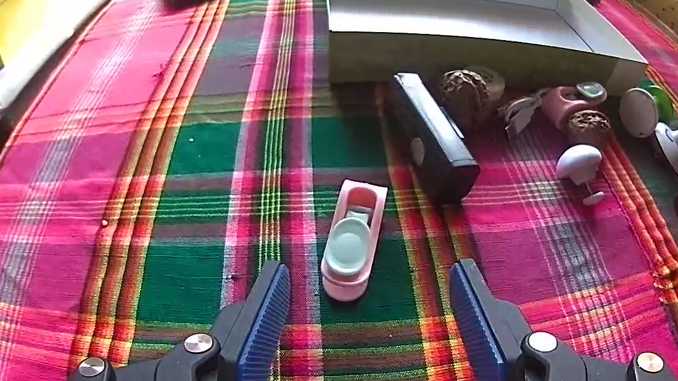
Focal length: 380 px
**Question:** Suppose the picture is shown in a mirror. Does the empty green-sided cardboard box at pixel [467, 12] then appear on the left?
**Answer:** Yes.

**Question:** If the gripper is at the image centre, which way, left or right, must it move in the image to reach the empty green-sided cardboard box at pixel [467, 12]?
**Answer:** Right.

